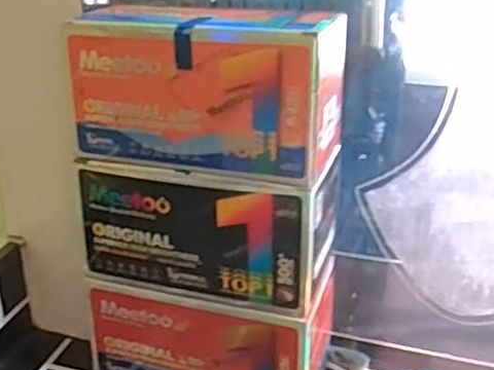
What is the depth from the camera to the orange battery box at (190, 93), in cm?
44.9
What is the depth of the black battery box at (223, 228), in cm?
47.1
